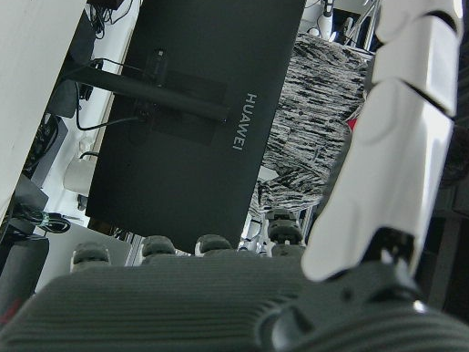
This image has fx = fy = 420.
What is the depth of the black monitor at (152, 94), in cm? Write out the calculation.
Actual size ≈ 36.7 cm
Opposite edges: (74, 73), (270, 128)
Size in the image = √((270 - 74)² + (128 - 73)²) = 204 px
Depth = focal length · actual size / size in the image = 420 · 36.7 / 204 = 75.6 cm
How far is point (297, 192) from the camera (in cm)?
144.3
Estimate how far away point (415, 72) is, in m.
0.088
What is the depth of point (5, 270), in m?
0.719
